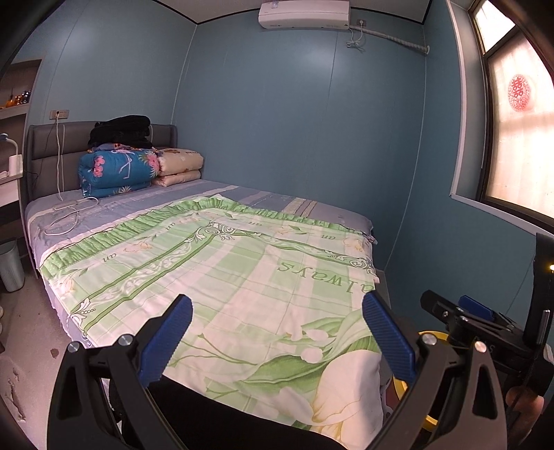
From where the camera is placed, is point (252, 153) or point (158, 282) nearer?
point (158, 282)

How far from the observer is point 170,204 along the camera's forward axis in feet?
3.896

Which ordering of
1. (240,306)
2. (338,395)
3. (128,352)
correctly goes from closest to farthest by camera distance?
(128,352) → (338,395) → (240,306)

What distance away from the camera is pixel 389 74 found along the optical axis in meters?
1.285

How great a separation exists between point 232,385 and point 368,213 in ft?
5.778

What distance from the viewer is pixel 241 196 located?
1674mm

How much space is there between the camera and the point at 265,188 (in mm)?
2019

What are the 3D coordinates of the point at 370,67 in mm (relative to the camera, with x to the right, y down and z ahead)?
(835, -1506, 1321)

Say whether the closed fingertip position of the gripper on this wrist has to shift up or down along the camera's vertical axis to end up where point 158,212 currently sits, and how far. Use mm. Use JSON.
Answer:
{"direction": "up", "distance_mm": 159}

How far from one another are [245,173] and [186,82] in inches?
59.45

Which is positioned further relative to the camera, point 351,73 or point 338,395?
point 351,73

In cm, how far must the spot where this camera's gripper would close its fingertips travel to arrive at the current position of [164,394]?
26.9

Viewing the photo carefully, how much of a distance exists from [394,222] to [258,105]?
168.6 cm

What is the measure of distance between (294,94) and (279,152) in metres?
0.597

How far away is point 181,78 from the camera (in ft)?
6.414

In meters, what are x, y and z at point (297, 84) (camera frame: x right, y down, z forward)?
(0.188, -1.396, 1.606)

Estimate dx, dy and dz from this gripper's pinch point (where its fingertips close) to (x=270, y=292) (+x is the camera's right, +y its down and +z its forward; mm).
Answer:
(-18, 126, 460)

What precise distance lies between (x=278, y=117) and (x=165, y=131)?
1.378 meters

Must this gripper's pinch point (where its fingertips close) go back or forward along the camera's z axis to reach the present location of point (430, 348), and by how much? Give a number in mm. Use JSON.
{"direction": "back", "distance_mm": 69}

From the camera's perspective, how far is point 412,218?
1.391 metres

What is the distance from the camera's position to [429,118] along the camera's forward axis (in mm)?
1151

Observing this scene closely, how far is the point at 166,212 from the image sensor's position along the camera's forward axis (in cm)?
104.5

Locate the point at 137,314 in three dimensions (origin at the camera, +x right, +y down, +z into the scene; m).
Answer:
(-0.324, 0.183, 0.392)

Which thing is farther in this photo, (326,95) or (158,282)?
(326,95)

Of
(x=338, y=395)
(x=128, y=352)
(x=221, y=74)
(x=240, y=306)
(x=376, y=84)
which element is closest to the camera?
(x=128, y=352)

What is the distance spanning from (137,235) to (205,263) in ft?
1.254

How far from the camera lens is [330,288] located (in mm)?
636
